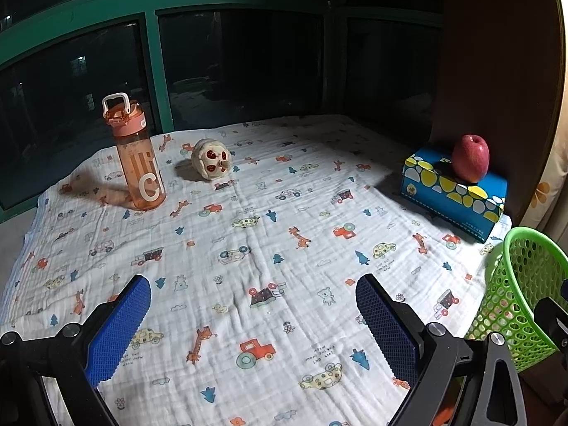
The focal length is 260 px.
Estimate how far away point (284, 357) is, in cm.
24.6
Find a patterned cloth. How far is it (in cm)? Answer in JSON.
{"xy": [252, 356], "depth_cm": 25.1}
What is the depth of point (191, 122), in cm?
70.6
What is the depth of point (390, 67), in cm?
64.2
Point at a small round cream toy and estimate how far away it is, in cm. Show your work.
Location: (211, 158)
Edge pixels: (196, 143), (225, 173)
Size in pixels = sqrt((225 - 196)^2 + (173 - 143)^2) = 42 px
True size: about 9.2 cm
Depth = focal length * true size / size in pixels = 260 * 9.2 / 42 = 57.0 cm
